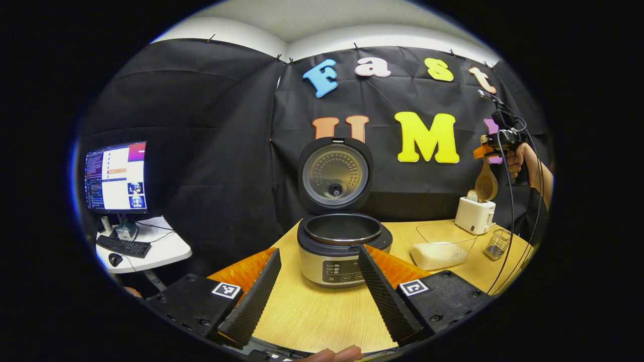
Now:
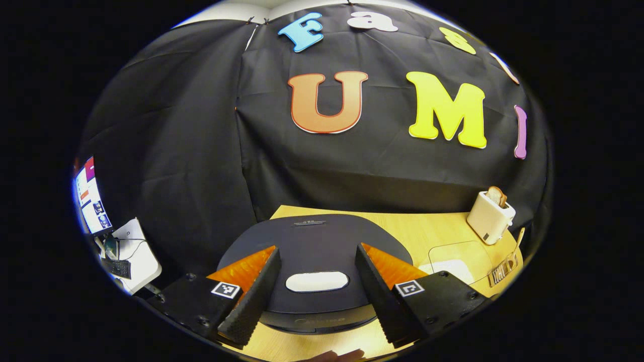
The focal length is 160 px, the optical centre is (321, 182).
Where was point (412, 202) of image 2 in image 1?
[406, 212]
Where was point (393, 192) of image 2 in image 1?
[390, 205]
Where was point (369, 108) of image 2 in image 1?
[369, 143]
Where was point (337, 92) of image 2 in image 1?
[347, 132]
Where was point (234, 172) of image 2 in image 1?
[264, 190]
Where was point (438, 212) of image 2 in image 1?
[430, 220]
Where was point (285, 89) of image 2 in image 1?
[309, 128]
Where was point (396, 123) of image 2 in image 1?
[388, 153]
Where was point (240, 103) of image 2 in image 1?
[274, 136]
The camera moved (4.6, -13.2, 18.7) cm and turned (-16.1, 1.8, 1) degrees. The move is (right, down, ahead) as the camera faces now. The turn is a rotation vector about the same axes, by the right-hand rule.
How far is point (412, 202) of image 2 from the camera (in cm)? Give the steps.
Same point in image 1: (406, 212)
Lens distortion: too large to triangulate
Depth by eye ≈ 56.0 cm
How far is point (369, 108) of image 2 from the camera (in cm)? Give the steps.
Same point in image 1: (369, 143)
Lens distortion: too large to triangulate
Depth by eye ≈ 46.3 cm
